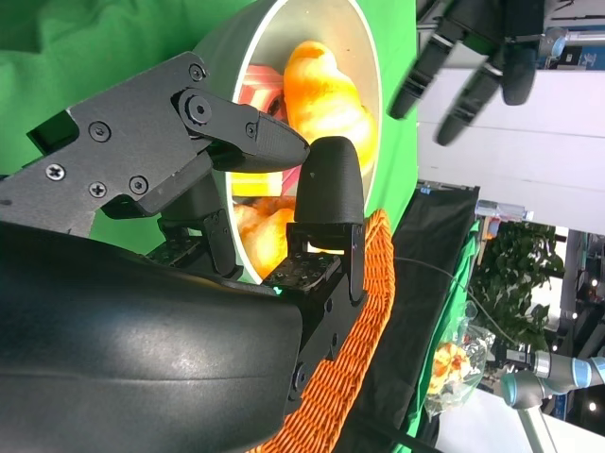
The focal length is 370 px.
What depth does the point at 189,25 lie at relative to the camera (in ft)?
0.782

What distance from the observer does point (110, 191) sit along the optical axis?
0.088 metres

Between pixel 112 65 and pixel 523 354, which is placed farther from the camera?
pixel 523 354

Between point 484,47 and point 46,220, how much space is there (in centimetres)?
35.3

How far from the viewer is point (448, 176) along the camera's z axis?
2.696 meters

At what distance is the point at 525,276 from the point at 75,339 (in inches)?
202.86

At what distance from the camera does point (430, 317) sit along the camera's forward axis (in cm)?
98.9

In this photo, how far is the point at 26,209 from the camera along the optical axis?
0.243ft

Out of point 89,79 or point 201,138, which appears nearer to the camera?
point 201,138

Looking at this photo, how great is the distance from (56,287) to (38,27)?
0.171 m

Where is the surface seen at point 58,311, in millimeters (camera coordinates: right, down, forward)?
(-41, 14, 60)

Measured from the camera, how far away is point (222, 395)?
0.264 feet

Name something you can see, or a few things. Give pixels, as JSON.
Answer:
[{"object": "bowl", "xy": [220, 46]}]

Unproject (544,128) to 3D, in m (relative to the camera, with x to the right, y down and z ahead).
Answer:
(1.416, -0.577, 2.162)

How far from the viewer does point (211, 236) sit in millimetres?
157

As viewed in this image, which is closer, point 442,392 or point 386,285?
point 386,285

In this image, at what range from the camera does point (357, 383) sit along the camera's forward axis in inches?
17.82

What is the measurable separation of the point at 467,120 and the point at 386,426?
71.7cm
